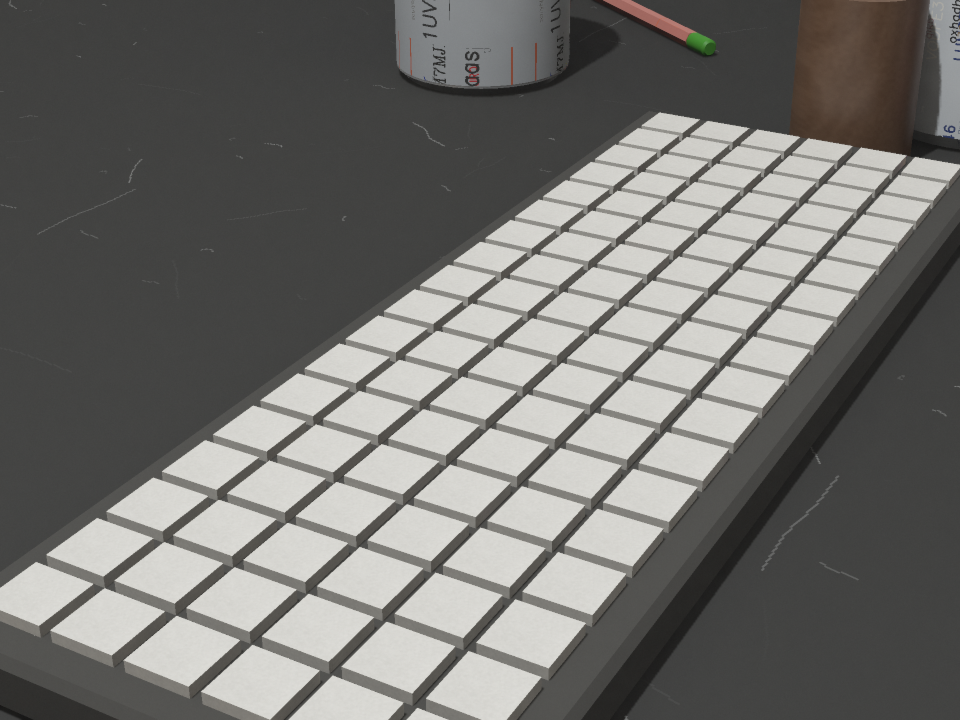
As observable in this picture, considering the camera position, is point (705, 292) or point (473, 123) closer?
point (705, 292)

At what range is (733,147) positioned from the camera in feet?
1.825

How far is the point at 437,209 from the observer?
0.546 m

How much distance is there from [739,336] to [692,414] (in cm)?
4.5

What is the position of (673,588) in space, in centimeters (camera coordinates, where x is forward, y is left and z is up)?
(33.2, -4.1, -4.8)

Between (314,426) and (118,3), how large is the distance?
1.510 ft

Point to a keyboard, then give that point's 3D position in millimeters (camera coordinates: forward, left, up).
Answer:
(498, 452), at (373, -4, -22)

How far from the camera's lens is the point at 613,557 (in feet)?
1.100

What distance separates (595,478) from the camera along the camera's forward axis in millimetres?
363

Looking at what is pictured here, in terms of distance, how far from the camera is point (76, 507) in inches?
15.13

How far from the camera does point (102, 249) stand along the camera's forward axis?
0.519 m

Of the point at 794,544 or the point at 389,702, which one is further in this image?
the point at 794,544

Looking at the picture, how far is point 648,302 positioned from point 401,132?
0.202 metres

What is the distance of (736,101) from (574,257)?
0.669 feet

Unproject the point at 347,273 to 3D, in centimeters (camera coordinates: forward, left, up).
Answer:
(50.1, 4.2, 2.7)

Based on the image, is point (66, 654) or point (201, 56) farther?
point (201, 56)

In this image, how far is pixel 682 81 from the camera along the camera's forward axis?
666 millimetres

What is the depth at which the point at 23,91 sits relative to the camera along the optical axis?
66.2 centimetres
